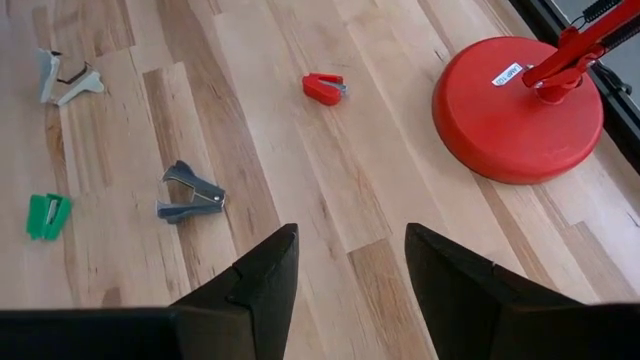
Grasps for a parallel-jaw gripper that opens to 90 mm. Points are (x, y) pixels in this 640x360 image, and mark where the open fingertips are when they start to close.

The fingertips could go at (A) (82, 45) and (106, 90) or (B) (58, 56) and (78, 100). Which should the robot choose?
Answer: B

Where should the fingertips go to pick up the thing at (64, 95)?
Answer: [[62, 57], [66, 103]]

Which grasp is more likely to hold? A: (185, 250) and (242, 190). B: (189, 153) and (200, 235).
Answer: B

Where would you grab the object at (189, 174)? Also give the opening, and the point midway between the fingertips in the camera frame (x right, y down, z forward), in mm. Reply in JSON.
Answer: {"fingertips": [[162, 233], [214, 170]], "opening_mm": 70, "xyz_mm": [-122, 18, 289]}

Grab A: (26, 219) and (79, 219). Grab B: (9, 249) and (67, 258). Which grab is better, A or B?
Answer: A

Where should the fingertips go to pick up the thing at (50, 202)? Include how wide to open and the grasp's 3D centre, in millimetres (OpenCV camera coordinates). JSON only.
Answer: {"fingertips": [[24, 215], [80, 223]], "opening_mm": 54, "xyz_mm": [-245, 34, 287]}

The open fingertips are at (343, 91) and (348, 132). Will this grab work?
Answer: No

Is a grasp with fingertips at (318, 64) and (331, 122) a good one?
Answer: Yes

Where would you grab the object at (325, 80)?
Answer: [[322, 113], [325, 72]]

